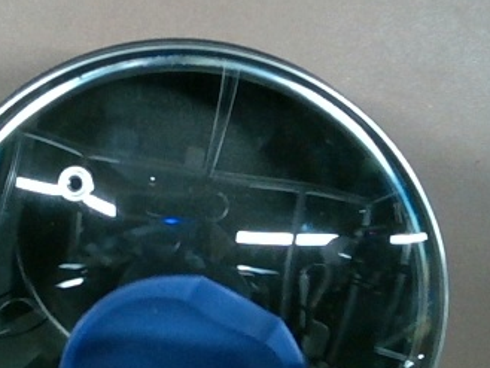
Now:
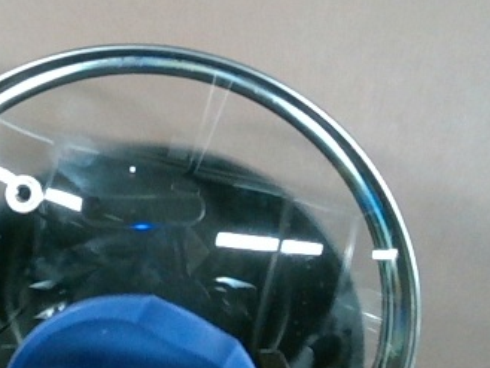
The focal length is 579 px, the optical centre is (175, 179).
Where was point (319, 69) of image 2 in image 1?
out of view
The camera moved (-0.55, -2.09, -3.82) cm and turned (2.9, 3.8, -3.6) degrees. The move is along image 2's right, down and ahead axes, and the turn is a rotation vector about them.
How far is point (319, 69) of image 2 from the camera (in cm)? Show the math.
Match in image 1: out of view, so can't triangulate
Depth ≈ 29.5 cm
